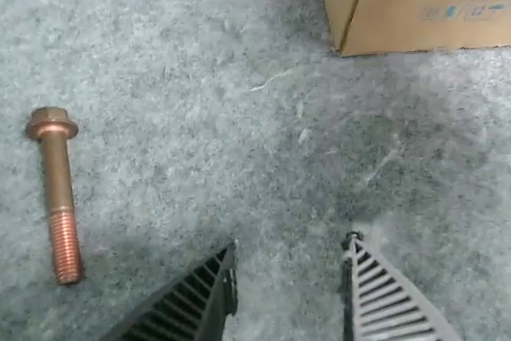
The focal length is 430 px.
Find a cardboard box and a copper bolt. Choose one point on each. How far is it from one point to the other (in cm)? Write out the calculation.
Cardboard box: at (386, 5), depth ≈ 19.1 cm
Copper bolt: at (49, 126), depth ≈ 18.3 cm
Offset in the image plane ≈ 15.3 cm
Depth offset = 19.1 − 18.3 = 0.8 cm
Distance = √(offset in the image plane² + depth offset²) = √(15.3² + 0.8²) = 15.3 cm
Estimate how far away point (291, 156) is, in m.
0.195
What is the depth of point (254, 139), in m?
0.197
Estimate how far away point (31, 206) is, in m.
0.179
